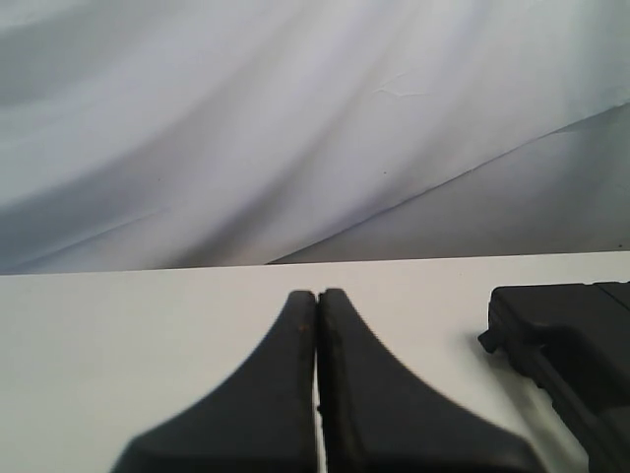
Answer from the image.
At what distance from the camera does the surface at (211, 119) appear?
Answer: 90.4 centimeters
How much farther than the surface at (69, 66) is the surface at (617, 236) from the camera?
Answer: 19.9 centimeters
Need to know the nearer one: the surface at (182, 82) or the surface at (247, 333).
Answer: the surface at (247, 333)
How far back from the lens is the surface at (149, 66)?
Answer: 87.0 centimeters
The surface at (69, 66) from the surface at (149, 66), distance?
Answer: 14.0 centimeters
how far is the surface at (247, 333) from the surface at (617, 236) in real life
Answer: 90.3 centimeters
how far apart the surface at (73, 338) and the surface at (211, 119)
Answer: 47.8 centimeters
